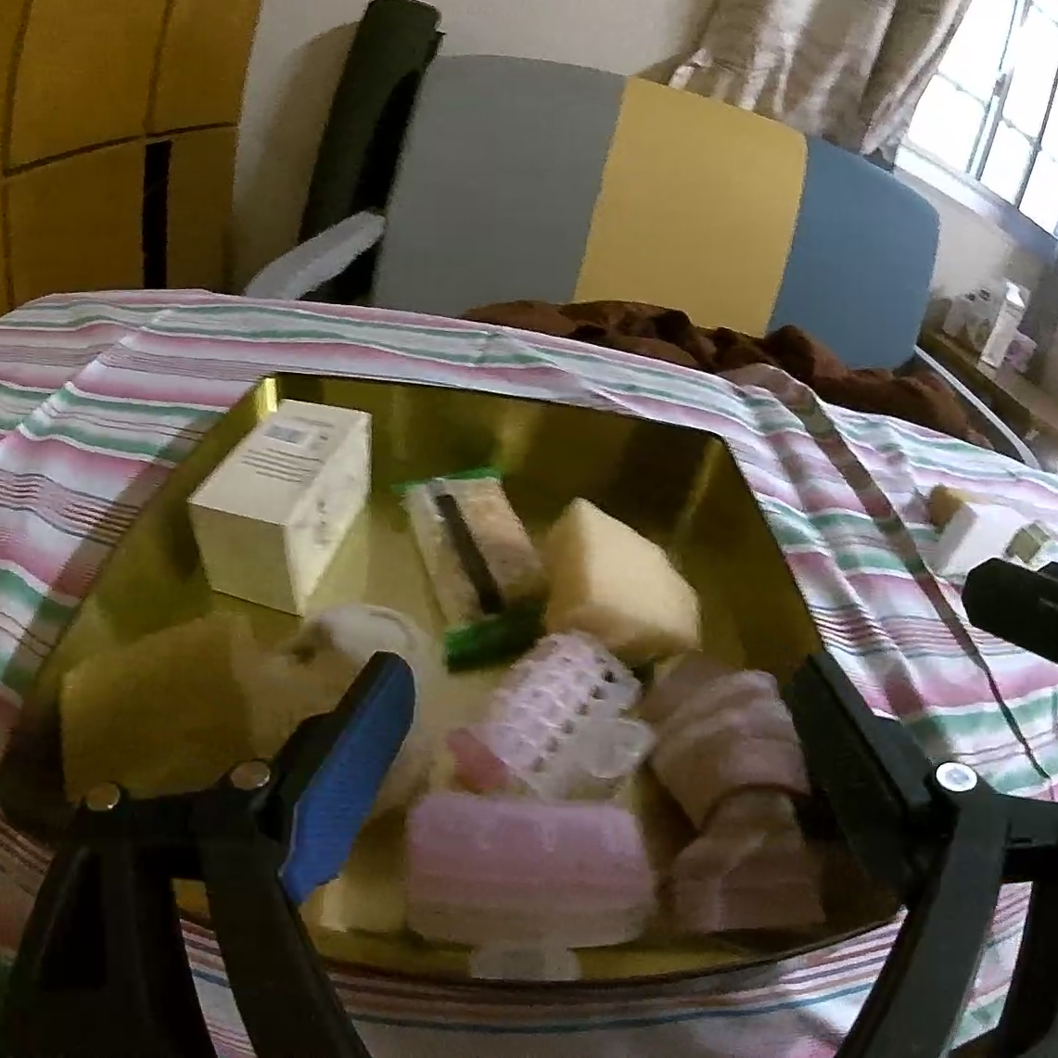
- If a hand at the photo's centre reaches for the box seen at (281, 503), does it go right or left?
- left
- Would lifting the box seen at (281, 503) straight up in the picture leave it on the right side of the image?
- no
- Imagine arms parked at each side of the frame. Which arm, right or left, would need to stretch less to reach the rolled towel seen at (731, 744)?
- right
